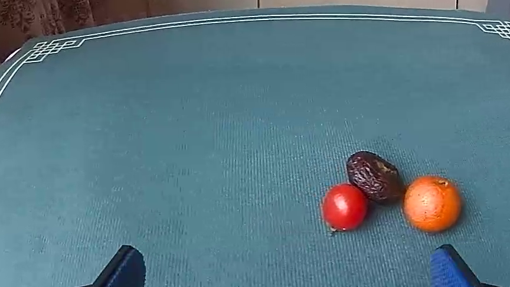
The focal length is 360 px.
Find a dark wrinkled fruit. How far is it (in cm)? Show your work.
Location: (373, 169)
Edge pixels: (350, 156), (400, 198)
Span in pixels = √((400 − 350)² + (198 − 156)²) = 65 px
Physical span ≈ 4.5 cm
Distance = focal length × physical span ÷ span in pixels = 360 × 4.5 ÷ 65 = 24.9 cm
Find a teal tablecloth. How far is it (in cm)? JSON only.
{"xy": [229, 117], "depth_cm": 30.5}
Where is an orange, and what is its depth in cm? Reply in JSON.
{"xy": [432, 202], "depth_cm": 21.6}
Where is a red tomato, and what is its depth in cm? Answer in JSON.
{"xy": [345, 205], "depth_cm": 22.1}
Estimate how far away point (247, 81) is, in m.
0.34
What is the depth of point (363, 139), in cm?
29.5
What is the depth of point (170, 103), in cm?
31.5
